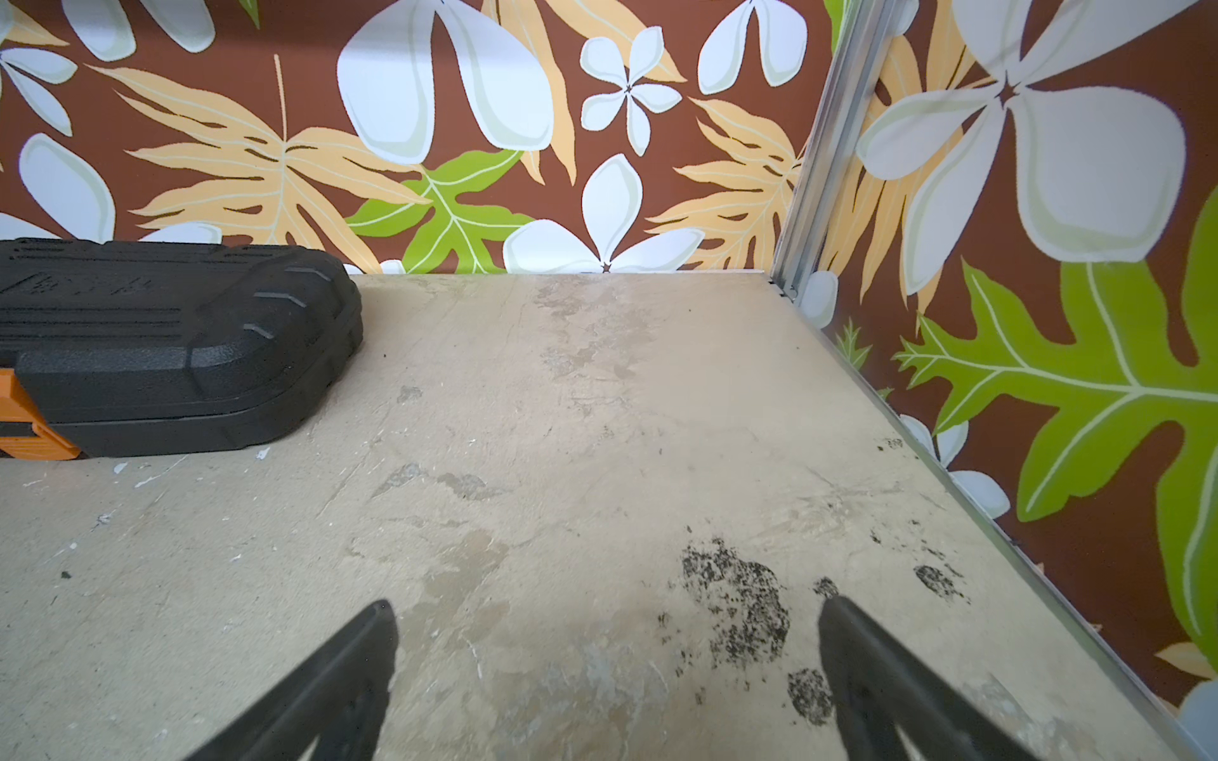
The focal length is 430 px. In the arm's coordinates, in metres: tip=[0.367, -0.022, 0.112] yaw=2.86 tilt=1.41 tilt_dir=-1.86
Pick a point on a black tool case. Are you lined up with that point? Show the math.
Black tool case: pixel (171, 347)
Spot straight below the gripper: below the image
Offset right in the image ≈ -0.224 m
Offset up in the image ≈ 0.137 m
Image right, in the arm's axes = (cos(yaw), sin(yaw)) = (cos(2.86), sin(2.86)) = (-0.961, 0.278)
Image up, in the arm's axes = (-sin(yaw), cos(yaw)) = (-0.278, -0.961)
Move = offset right × image right + offset up × image up = -0.224 × (-0.961, 0.278) + 0.137 × (-0.278, -0.961) = (0.177, -0.194) m
Goal = tip + move = (0.367, -0.022) + (0.177, -0.194) = (0.544, -0.216) m
Distance to move = √(0.177² + (-0.194)²) = 0.263 m
Lined up (within 0.02 m)? 0.263 ≥ 0.02, so no
